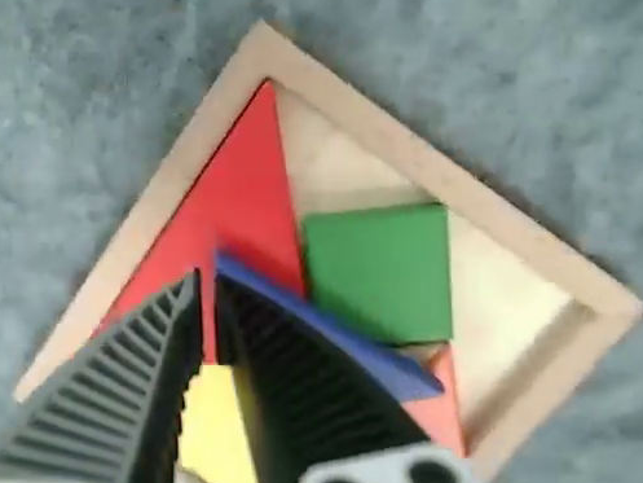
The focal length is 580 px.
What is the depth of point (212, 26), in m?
0.15
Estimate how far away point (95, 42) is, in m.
0.15
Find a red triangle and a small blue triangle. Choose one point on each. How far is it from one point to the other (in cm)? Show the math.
Red triangle: at (237, 213), depth ≈ 14.7 cm
Small blue triangle: at (401, 376), depth ≈ 14.4 cm
Gap in the image plane ≈ 5.7 cm
Depth gap = 14.7 - 14.4 = 0.3 cm
Straight-line distance = √(gap in the image plane² + depth gap²) = √(5.7² + 0.3²) = 5.7 cm
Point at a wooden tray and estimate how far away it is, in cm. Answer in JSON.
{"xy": [540, 314], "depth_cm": 15.5}
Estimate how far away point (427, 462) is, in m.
0.07
